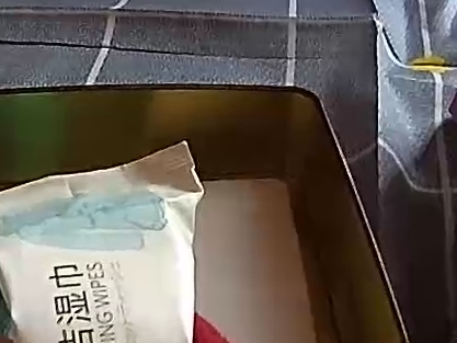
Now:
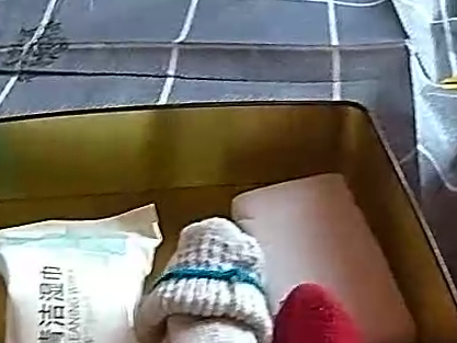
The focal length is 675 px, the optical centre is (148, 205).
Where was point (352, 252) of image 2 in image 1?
[281, 276]
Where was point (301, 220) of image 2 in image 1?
[228, 231]
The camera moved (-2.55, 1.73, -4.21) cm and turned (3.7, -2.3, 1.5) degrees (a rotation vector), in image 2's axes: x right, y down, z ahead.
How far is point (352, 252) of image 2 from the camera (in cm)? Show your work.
Same point in image 1: (281, 276)
Lens distortion: too large to triangulate
Depth ~ 28.5 cm
